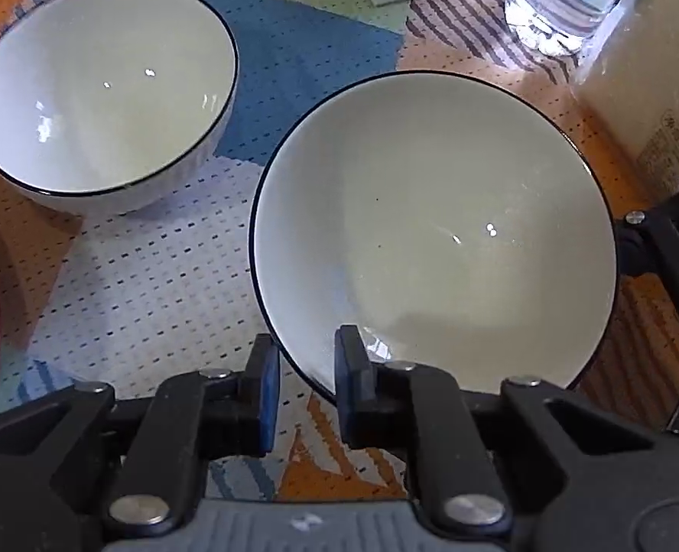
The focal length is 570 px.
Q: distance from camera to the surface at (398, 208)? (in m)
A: 0.181
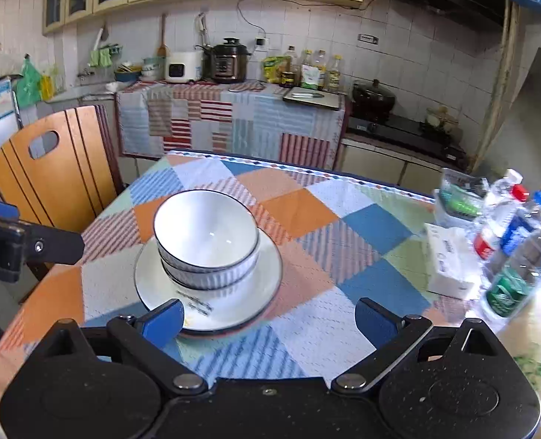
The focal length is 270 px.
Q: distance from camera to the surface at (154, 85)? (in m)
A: 1.466
